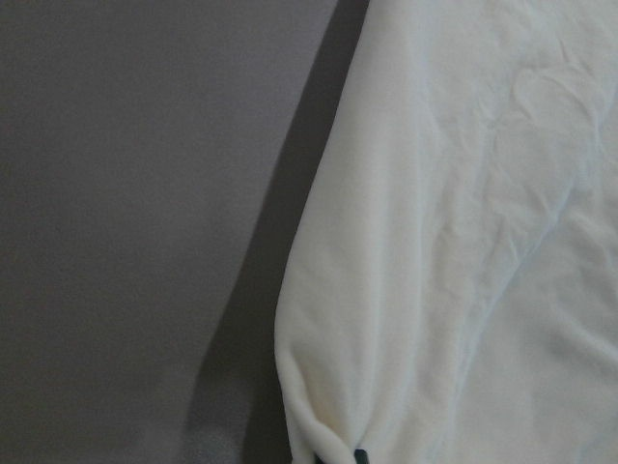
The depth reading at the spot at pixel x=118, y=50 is 0.148 meters.
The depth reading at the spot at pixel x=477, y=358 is 0.213 meters.
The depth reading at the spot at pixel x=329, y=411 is 0.139 meters.
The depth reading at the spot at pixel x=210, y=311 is 0.160 meters.
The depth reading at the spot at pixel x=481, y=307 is 0.212 meters.
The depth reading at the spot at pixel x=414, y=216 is 0.183 meters.
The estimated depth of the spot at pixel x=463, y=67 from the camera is 0.208 meters.
